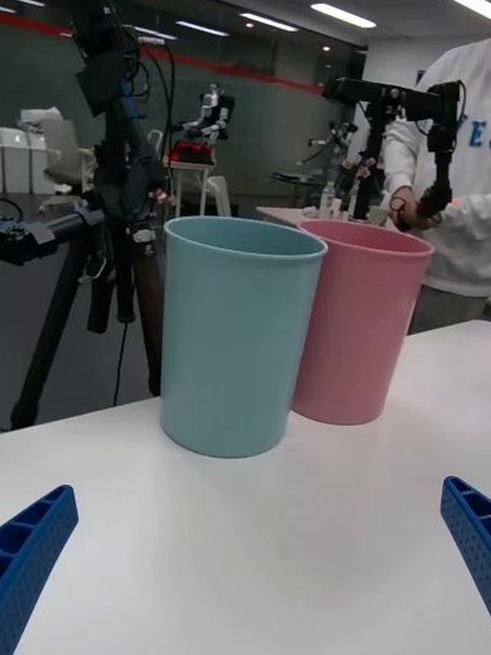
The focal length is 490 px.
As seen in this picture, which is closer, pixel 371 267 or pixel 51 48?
pixel 371 267

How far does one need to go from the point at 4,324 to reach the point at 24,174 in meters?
1.977

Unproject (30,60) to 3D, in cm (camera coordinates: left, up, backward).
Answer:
(175.5, 217.9, -420.2)

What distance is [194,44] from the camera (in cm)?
472.8

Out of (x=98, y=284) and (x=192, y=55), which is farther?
(x=192, y=55)

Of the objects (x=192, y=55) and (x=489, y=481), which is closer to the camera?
(x=489, y=481)

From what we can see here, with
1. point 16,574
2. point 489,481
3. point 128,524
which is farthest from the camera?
point 489,481

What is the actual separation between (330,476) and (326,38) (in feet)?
18.507

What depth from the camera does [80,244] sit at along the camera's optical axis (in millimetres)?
609

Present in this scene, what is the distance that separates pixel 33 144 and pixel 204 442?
3.946m

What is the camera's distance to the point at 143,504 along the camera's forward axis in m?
0.403

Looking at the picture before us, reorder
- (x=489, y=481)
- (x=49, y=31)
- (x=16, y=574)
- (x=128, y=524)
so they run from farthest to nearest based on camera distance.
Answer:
(x=49, y=31) → (x=489, y=481) → (x=128, y=524) → (x=16, y=574)

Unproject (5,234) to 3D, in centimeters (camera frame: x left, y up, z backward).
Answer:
(24.9, 9.6, -52.4)

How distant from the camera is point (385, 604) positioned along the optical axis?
0.347 meters

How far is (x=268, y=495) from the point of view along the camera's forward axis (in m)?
0.434

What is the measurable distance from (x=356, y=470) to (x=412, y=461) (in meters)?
0.071

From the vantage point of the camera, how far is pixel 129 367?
6.757ft

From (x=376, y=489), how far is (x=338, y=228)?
11.80 inches

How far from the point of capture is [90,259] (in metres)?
0.619

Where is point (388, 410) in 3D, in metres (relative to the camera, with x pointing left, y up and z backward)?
(-0.182, -0.105, -0.614)

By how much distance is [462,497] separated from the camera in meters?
0.133

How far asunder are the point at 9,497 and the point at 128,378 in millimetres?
1625

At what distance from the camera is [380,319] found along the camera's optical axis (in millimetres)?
506
